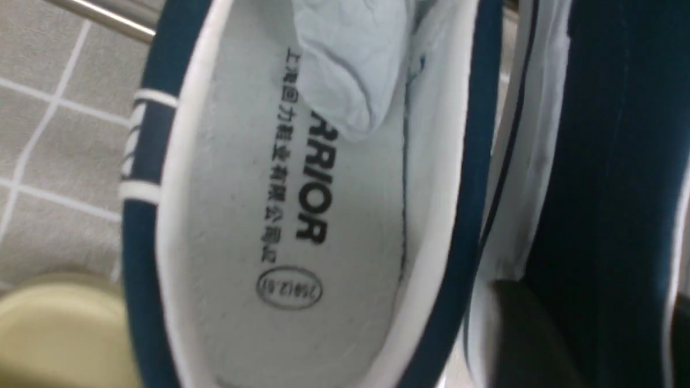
What's the distance to the point at [89, 59] from the camera position? Measure in m. Answer in JSON.
Answer: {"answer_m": 0.24}
how far away is the point at [377, 68] from the point at [460, 215]
Measure in m. Answer in JSON.
Answer: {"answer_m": 0.04}
The point at [180, 6] is how far from the camera? Measure in m. Answer in JSON.
Answer: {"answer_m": 0.09}
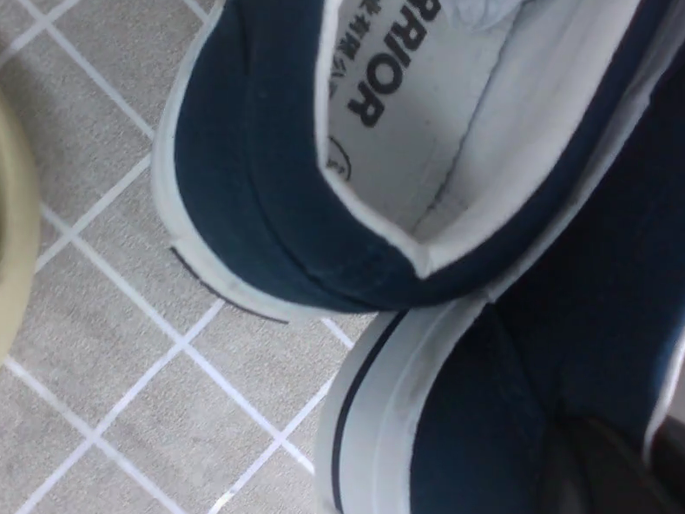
What's the distance to the point at [161, 505] from the camera position? Measure in m. Answer in JSON.
Answer: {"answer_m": 0.25}
how far away is the point at [476, 253] from the point at [95, 148]
Measure in m. Answer in JSON.
Answer: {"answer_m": 0.16}
The point at [476, 253] is how far from the camera? Measure in m. Answer in JSON.
Answer: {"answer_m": 0.12}
